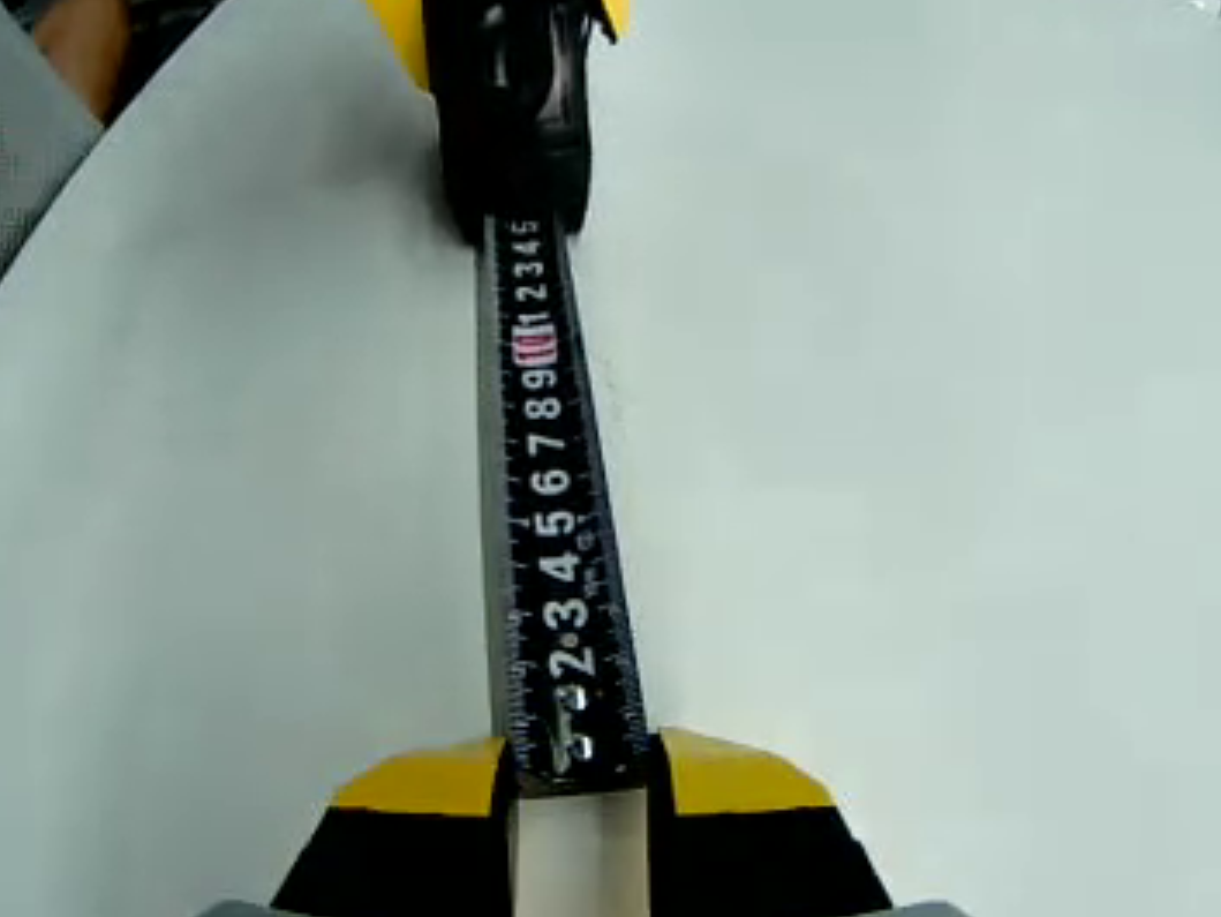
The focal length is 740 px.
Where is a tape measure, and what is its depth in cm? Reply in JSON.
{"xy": [575, 721], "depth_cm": 11.4}
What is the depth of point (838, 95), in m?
0.28
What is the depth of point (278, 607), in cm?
14.7
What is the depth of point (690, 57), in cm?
31.2
